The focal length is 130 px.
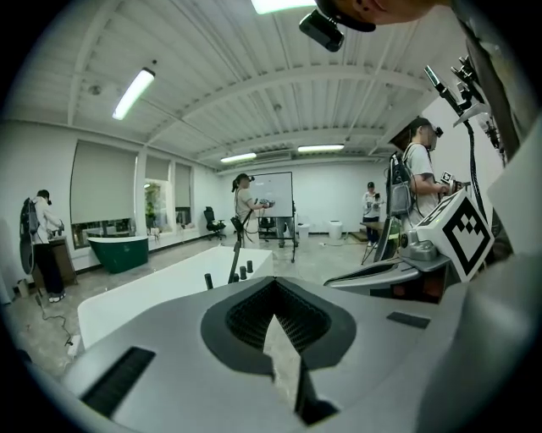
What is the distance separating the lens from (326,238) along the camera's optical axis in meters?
3.769

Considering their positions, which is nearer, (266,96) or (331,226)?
(266,96)

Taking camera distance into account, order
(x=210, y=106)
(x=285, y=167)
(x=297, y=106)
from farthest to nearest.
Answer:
(x=285, y=167) → (x=297, y=106) → (x=210, y=106)

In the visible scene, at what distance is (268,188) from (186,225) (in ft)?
10.115

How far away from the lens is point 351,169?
3.875 m

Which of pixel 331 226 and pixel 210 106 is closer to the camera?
pixel 210 106

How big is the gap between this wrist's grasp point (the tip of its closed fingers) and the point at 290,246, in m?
3.231

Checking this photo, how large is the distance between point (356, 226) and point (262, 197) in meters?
3.537

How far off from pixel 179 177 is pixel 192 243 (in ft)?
7.024

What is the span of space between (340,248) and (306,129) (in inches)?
120.01

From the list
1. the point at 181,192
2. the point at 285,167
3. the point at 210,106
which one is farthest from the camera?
the point at 285,167

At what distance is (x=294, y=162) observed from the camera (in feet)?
13.393

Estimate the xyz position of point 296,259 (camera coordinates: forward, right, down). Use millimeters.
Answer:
(2473, 489, 892)

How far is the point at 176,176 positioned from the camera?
3334mm

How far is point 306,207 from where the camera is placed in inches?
172.06

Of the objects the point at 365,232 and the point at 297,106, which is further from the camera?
the point at 365,232

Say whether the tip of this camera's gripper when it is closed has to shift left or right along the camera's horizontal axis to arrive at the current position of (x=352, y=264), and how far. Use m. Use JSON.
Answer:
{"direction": "right", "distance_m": 1.472}

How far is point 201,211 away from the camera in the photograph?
4.276 m

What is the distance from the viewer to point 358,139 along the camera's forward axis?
2838mm

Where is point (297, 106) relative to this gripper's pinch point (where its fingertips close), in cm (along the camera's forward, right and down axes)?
(184.1, 46.2, -208.1)

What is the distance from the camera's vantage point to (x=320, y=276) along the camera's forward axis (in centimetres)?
178.4

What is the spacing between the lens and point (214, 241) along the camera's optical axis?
3.918 m

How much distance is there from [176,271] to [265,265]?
2.616 feet

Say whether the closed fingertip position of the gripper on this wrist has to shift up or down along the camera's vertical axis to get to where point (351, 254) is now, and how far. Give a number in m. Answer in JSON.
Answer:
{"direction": "down", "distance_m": 0.810}

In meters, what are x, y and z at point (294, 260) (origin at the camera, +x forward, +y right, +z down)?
(2.352, 0.417, 0.881)

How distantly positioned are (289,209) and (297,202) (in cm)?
205.0

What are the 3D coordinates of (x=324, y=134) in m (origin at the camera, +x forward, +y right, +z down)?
(2.643, 1.247, -1.921)
